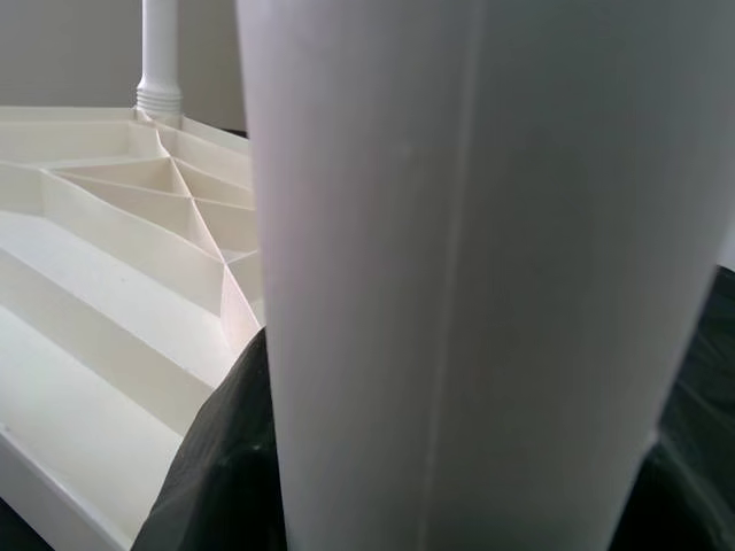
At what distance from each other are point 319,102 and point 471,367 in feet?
0.11

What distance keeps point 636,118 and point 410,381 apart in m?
0.04

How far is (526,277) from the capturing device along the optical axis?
0.05 m

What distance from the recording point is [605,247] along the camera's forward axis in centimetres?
4.9

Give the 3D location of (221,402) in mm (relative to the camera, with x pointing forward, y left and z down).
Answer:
(66, 21, 19)

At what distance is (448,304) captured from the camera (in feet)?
0.17

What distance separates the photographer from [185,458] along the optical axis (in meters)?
0.06

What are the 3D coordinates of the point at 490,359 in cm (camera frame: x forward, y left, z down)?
(5.3, -1.4, 1.0)

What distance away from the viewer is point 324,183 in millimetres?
53

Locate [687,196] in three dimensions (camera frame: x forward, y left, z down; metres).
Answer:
(0.050, -0.034, -0.008)

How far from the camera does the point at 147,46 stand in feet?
1.37

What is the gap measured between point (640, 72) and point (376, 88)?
2.5 cm

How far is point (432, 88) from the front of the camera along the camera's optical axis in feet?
0.15

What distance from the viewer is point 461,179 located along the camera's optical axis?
4.7 cm

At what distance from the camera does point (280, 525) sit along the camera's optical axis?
0.06 m
